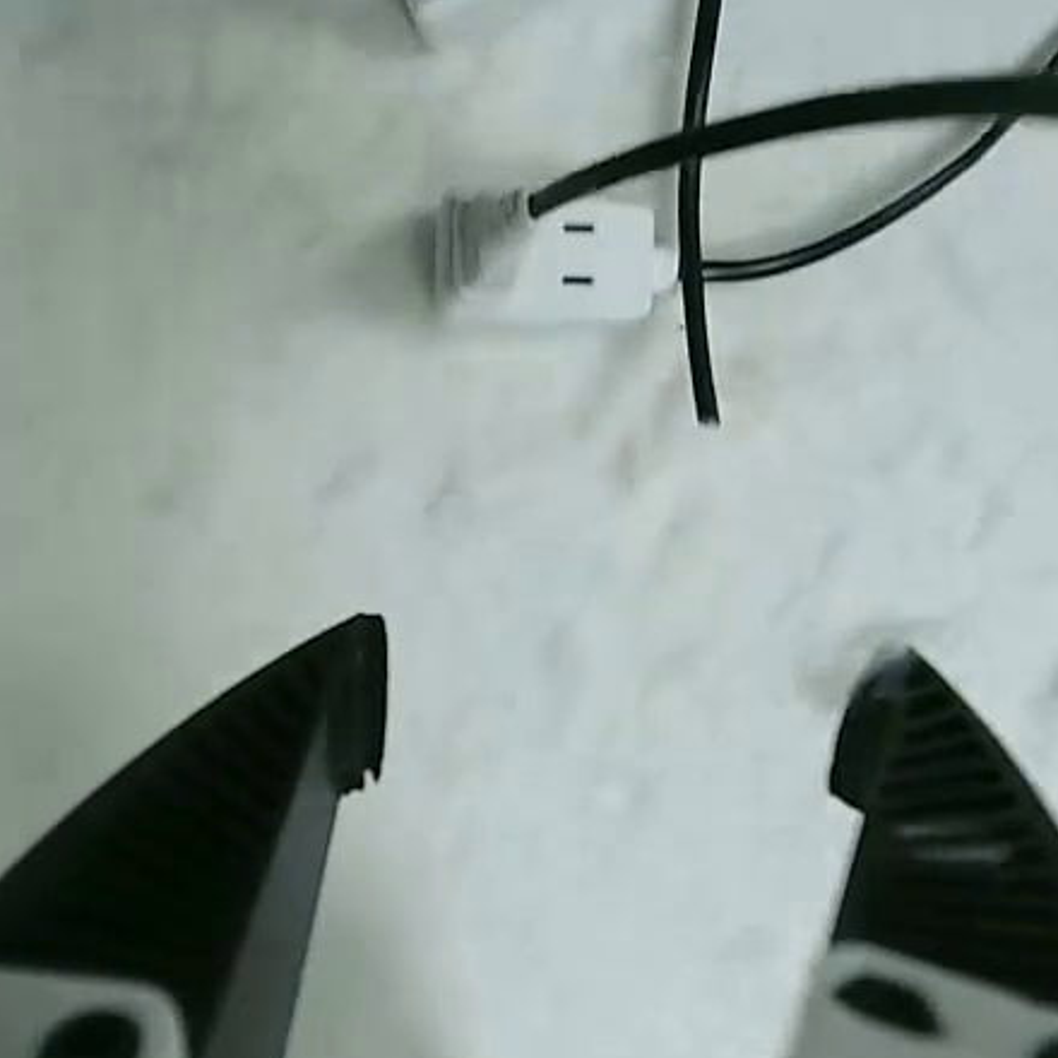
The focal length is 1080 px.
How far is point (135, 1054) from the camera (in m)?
0.068
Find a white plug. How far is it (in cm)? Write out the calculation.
Pixel: (578, 265)
Opposite edges: (436, 259), (674, 259)
Size in pixels = 674 - 436 = 238 px
True size ~ 5.5 cm
Distance from the camera = focal length * true size / size in pixels = 1080 * 5.5 / 238 = 25.0 cm
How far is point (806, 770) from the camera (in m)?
0.259
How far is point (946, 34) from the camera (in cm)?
25.7
